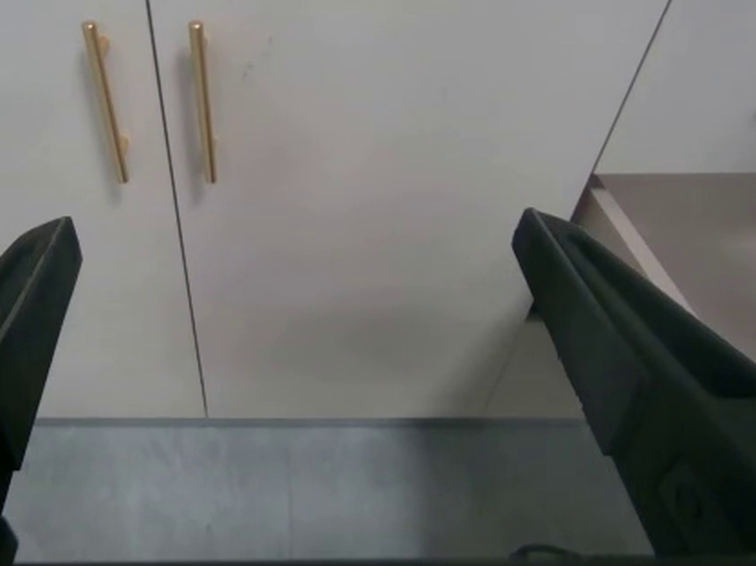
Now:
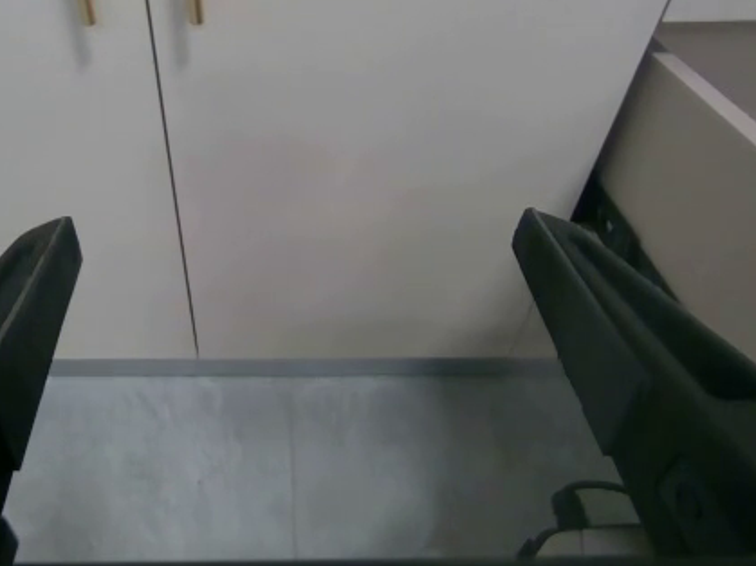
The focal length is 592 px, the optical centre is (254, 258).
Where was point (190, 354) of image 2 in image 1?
[199, 413]
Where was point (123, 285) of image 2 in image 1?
[143, 361]
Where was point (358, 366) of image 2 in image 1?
[349, 418]
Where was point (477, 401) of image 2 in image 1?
[455, 450]
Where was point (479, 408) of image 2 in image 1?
[456, 457]
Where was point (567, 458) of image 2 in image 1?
[533, 505]
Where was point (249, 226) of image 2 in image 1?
[254, 317]
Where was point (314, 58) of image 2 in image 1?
[309, 198]
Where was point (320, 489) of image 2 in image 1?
[314, 533]
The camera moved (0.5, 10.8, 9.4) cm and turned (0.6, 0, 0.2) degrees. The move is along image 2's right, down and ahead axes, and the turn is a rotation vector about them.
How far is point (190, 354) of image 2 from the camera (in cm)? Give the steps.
Same point in image 1: (199, 413)
Lens distortion: small
Without the rotation = (199, 413) rotated by (-0.6, 0, -0.2) degrees = (199, 420)
Parallax in y = 420 - 354 = 66 px
Pixels from centre = 420 - 258 = 162 px
Depth = (focal length · move down - pixels from centre · move ahead) / parallax = (592 · 10.8 - 162 · 9.4) / 66 = (6393.6 - 1522.8) / 66 = 4870.8 / 66 = 73.8 cm
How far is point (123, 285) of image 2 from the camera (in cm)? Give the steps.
Same point in image 1: (143, 361)
Lens distortion: small
Without the rotation = (143, 361) rotated by (-0.6, 0, -0.2) degrees = (143, 368)
Parallax in y = 368 - 285 = 83 px
Pixels from centre = 368 - 258 = 110 px
Depth = (focal length · move down - pixels from centre · move ahead) / parallax = (592 · 10.8 - 110 · 9.4) / 83 = (6393.6 - 1034) / 83 = 5359.6 / 83 = 64.6 cm
